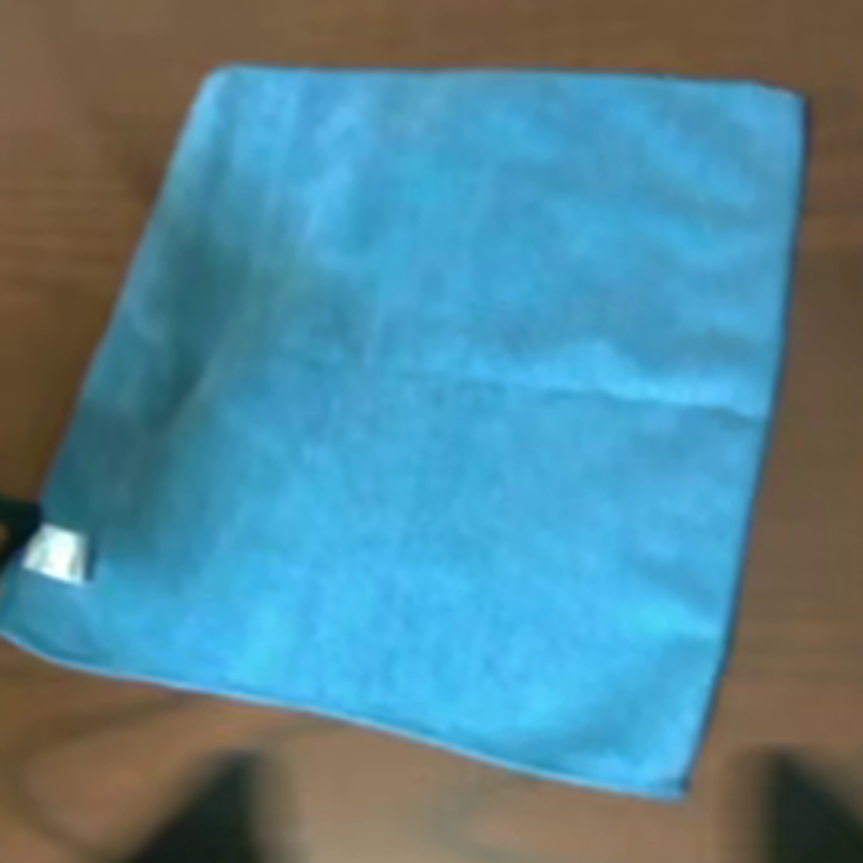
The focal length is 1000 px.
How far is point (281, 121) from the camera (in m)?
0.482
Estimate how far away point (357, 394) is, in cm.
42.7
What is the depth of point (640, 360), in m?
0.399
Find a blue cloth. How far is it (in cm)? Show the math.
Location: (406, 474)
Edges: (339, 718), (487, 75)
Span in the image = sqrt((487 - 339)^2 + (718 - 75)^2) = 660 px
Physical span ≈ 29.2 cm
Distance from the camera = focal length * physical span / span in the image = 1000 * 29.2 / 660 = 44.2 cm
